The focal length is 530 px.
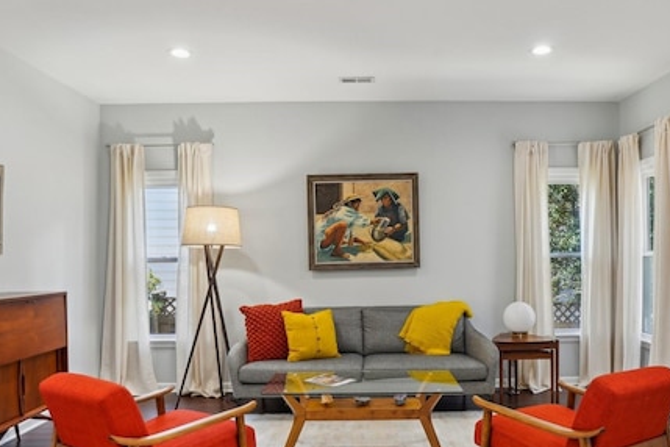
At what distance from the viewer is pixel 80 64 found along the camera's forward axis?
4.34 m

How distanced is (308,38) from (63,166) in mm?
2482

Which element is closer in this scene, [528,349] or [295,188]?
[528,349]

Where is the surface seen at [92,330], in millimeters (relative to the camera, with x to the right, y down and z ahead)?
(-2256, 1016, 5129)

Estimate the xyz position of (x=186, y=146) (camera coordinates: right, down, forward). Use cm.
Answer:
(-138, -71, 524)

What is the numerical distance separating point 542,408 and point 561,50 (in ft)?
8.58

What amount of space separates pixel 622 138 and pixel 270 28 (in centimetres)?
334

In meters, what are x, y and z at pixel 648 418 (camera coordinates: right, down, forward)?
(1.36, 0.84, 2.15)

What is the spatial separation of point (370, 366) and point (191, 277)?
77.1 inches

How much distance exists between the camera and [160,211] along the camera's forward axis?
539cm

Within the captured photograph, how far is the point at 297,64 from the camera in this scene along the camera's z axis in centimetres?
426

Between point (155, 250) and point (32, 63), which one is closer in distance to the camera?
point (32, 63)

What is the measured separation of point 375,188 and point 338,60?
54.2 inches

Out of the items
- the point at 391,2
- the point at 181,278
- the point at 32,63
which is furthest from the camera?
the point at 181,278

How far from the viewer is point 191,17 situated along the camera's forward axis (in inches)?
137

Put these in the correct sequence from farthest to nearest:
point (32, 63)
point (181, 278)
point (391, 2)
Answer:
point (181, 278) → point (32, 63) → point (391, 2)

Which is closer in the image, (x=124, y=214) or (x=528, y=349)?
(x=528, y=349)

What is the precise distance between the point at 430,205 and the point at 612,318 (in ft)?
6.70

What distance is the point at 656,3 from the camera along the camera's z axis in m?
3.16

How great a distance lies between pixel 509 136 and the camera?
5166mm

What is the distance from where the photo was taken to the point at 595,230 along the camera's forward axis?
4.90m

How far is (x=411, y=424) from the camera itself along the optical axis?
12.9 feet

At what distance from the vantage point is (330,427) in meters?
3.96
